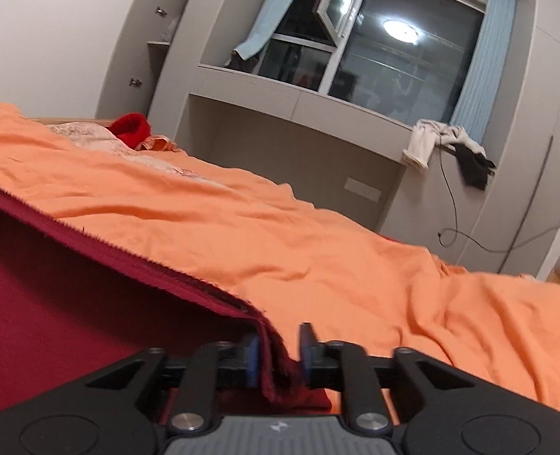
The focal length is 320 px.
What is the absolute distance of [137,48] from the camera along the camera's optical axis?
171.2 centimetres

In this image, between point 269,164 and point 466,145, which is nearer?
point 466,145

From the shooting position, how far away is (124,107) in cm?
186.9

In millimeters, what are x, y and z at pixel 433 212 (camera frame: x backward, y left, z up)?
(-1447, -761, 86)

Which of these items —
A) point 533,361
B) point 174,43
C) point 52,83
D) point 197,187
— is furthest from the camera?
point 174,43

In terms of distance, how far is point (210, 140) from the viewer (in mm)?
2165

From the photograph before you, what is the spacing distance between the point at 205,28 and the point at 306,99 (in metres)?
0.80

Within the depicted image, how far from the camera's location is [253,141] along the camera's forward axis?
7.087 ft

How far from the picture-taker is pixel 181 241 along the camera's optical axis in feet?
1.06

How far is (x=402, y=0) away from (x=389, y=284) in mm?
2563

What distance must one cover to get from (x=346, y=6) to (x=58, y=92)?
77.91 inches

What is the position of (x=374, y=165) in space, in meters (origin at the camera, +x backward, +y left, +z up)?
(-1.978, -0.614, 0.411)

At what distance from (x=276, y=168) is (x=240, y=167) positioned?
0.26 metres

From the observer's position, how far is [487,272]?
1.39 metres

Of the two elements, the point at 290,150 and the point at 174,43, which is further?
the point at 290,150

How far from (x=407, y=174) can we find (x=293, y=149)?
0.86 metres

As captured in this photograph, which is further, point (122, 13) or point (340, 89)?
point (340, 89)

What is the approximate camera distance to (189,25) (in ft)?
5.32

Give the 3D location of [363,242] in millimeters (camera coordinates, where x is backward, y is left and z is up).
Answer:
(-485, -130, -22)

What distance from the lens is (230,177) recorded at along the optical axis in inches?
42.65

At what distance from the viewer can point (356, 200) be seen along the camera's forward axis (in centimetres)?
204.5

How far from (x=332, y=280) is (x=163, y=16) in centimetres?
224.0

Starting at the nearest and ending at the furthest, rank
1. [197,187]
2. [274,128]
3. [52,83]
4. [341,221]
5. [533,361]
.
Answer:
[533,361] < [197,187] < [341,221] < [52,83] < [274,128]
